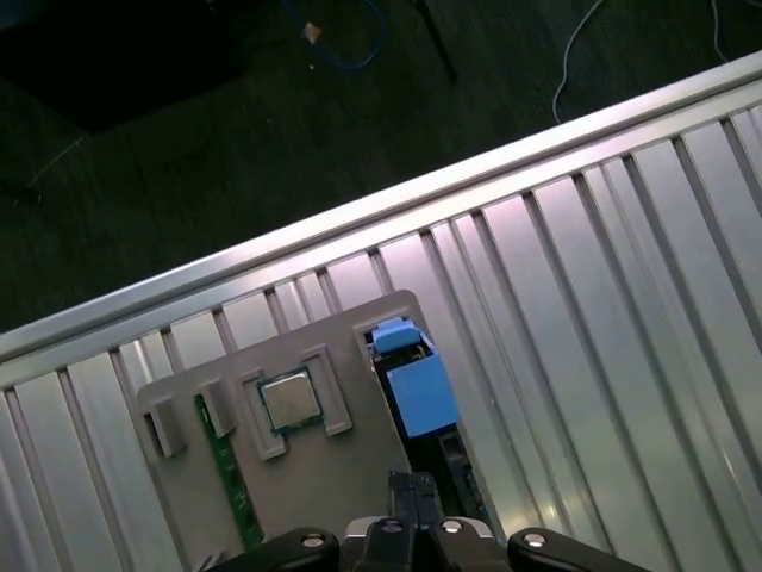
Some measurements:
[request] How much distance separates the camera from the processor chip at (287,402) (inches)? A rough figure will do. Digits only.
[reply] 12
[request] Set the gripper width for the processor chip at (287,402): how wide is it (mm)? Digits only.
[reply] 33
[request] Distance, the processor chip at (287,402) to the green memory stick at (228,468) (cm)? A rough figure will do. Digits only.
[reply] 6
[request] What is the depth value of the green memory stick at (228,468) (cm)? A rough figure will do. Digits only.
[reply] 30
